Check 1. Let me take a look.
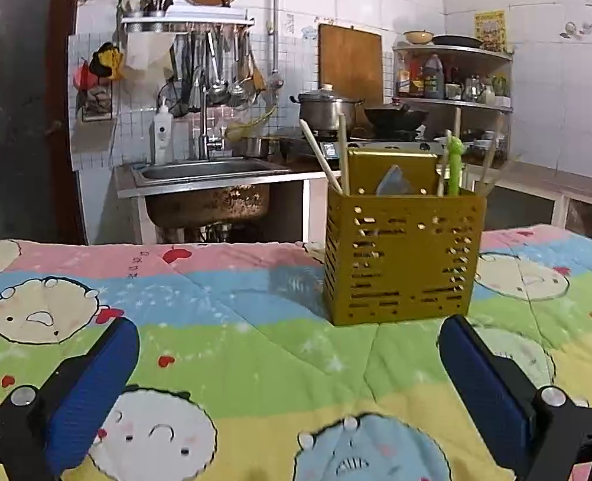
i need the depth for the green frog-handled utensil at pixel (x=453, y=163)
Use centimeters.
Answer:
Around 36.6 cm.
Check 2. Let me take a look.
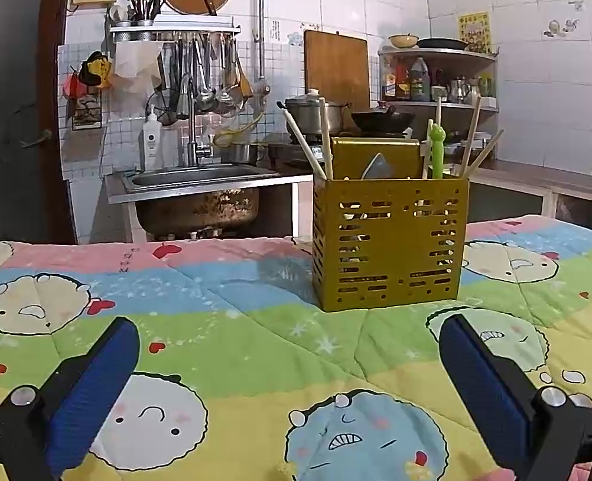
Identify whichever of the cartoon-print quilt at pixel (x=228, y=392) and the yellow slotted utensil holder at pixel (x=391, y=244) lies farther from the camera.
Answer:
The yellow slotted utensil holder.
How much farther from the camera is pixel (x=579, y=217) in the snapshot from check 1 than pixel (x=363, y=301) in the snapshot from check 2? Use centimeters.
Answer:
83.8 cm.
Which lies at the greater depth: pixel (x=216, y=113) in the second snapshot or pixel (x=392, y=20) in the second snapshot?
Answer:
Pixel (x=392, y=20) in the second snapshot.
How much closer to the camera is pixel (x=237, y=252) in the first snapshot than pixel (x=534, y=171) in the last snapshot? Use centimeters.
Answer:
105.3 cm.
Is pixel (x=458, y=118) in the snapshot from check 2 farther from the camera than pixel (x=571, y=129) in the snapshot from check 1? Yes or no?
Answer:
Yes.
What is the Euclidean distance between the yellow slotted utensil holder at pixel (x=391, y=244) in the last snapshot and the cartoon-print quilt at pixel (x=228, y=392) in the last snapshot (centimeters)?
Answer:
Around 20.0 cm.
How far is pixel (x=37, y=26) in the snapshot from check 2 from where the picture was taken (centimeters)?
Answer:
Around 106.2 cm.
